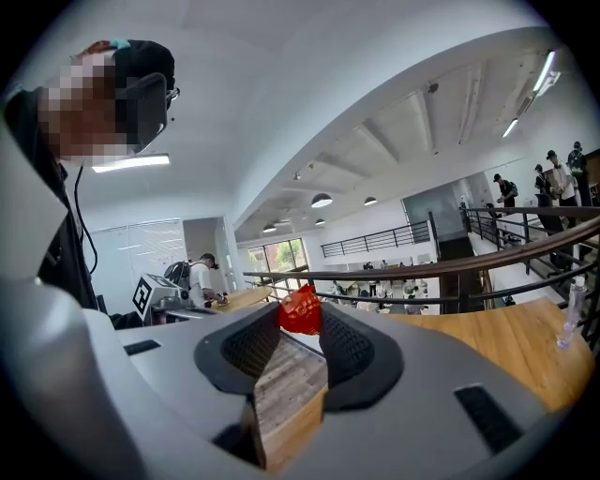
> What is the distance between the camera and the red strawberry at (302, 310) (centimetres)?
about 10.2 cm
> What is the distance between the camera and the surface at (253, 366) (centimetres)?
about 7.2 cm
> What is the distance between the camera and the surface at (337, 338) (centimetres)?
about 8.1 cm
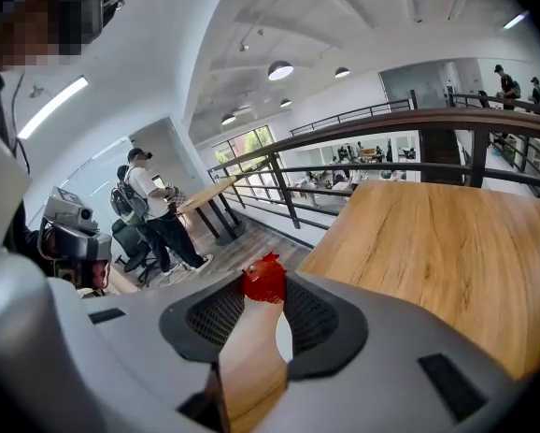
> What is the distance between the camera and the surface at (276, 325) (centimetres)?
about 24.4 cm
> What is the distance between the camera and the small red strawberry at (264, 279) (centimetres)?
about 9.8 cm
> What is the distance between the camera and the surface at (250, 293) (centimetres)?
about 9.9 cm
